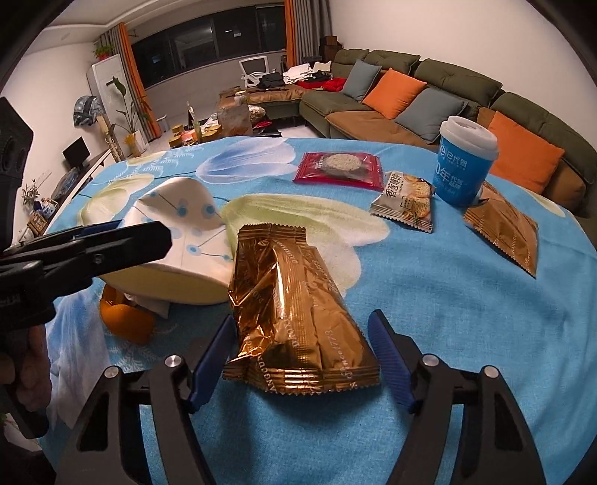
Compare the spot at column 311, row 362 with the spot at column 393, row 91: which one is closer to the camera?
the spot at column 311, row 362
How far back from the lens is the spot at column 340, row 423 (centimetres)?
9.0 centimeters
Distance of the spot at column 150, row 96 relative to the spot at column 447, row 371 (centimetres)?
517.4 centimeters
